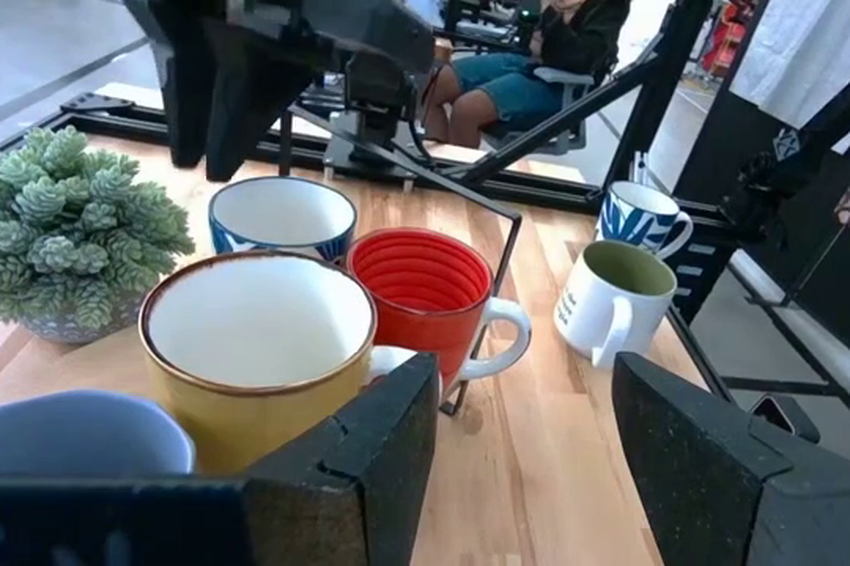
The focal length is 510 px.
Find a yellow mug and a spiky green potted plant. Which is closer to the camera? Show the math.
Yellow mug: pixel (257, 319), depth ≈ 22.7 cm
Spiky green potted plant: pixel (82, 228), depth ≈ 33.0 cm
Comparison: 22.7 < 33.0
Closer to the camera: yellow mug
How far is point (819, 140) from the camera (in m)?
0.70
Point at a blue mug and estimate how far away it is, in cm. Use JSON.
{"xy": [274, 213], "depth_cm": 31.6}
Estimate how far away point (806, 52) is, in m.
2.18
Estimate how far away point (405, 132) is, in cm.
70.8
